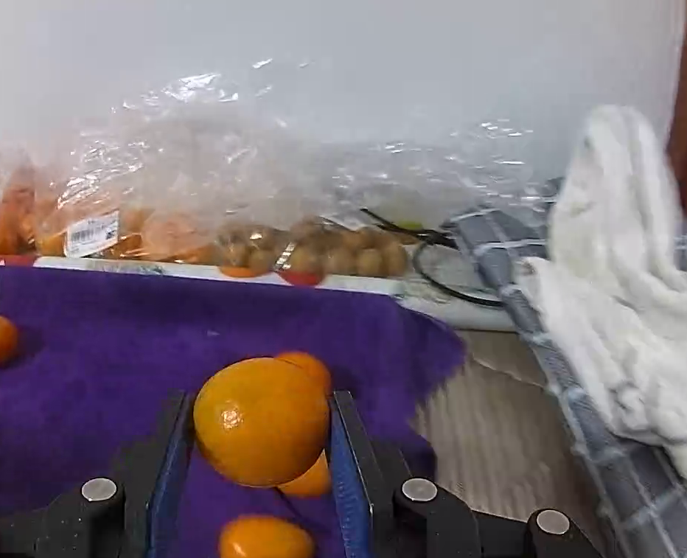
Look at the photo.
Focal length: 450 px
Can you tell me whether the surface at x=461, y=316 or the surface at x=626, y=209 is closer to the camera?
The surface at x=626, y=209.
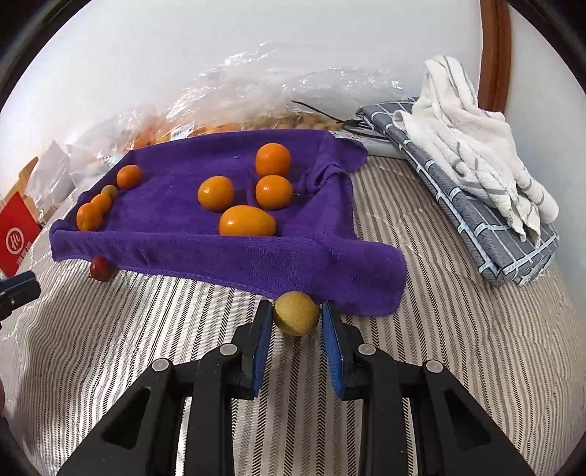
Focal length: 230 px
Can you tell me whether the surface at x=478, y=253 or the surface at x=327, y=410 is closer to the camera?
The surface at x=327, y=410.
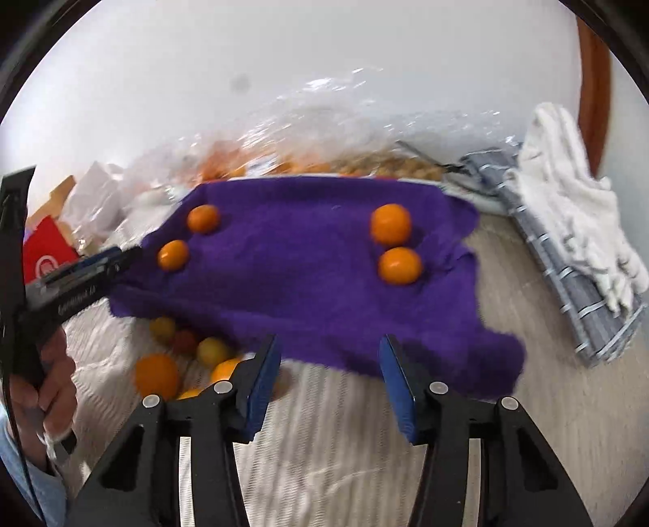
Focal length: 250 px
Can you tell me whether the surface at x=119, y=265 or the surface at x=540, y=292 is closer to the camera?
The surface at x=119, y=265.
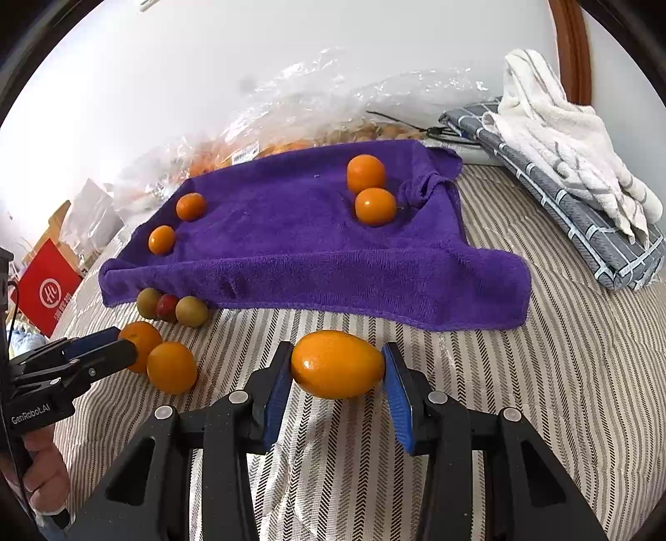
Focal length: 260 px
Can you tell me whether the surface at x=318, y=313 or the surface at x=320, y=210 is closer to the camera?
The surface at x=318, y=313.
